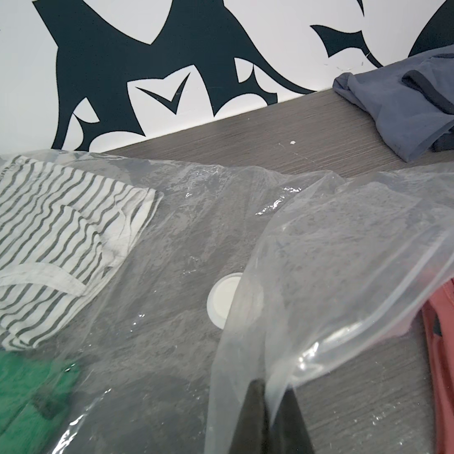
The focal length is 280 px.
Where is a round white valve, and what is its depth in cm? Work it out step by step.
Location: (220, 301)
Endpoints: (212, 322), (228, 274)
Apparent size = sqrt((228 - 212)**2 + (322 - 274)**2) = 51 px
Actual size ~ 4.6 cm
Depth = focal length * actual size / apparent size = 280 * 4.6 / 51 = 25.3 cm
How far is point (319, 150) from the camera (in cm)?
40.6
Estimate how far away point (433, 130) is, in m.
0.353
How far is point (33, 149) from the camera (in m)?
0.444
